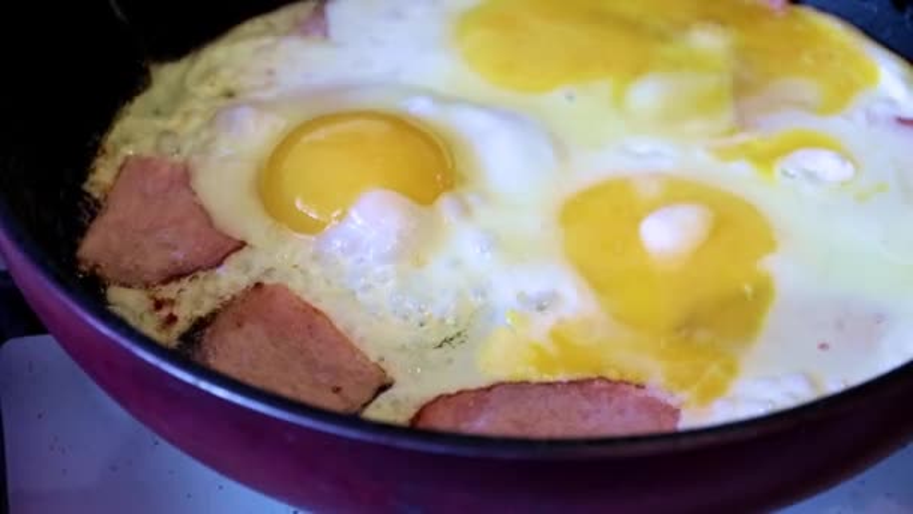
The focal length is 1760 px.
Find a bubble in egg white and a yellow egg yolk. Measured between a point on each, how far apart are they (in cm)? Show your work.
Bubble in egg white: at (379, 229), depth ≈ 38.2 cm
Yellow egg yolk: at (652, 295), depth ≈ 37.8 cm
Offset in the image plane ≈ 6.1 cm
Depth offset = 38.2 − 37.8 = 0.4 cm
Total distance = √(offset in the image plane² + depth offset²) = √(6.1² + 0.4²) = 6.1 cm
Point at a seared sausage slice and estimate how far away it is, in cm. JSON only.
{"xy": [550, 409], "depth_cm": 35.0}
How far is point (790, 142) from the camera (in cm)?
41.1
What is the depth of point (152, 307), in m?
0.379
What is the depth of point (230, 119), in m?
0.411
